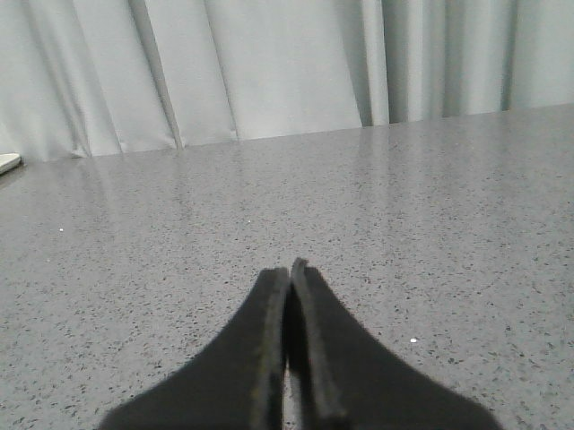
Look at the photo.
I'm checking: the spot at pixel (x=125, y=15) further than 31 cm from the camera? Yes
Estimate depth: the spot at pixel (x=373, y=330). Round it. About 24 cm
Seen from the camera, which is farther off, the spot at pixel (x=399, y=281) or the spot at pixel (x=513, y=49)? The spot at pixel (x=513, y=49)
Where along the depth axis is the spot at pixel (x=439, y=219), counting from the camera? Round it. About 36 cm
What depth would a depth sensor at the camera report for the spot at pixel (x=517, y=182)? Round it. About 41 cm
